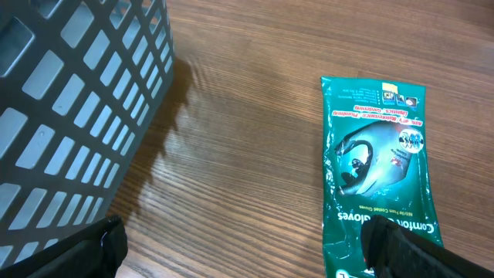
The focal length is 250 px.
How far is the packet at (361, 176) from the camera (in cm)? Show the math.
Actual size ~ 12.4 cm
Opposite edges: (324, 177), (428, 176)
Apparent size = sqrt((428 - 324)**2 + (177 - 176)**2) = 104 px
Depth = focal length * actual size / apparent size = 250 * 12.4 / 104 = 29.8 cm
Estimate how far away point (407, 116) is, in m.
0.321
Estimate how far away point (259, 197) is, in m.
0.303
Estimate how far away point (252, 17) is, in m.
0.396
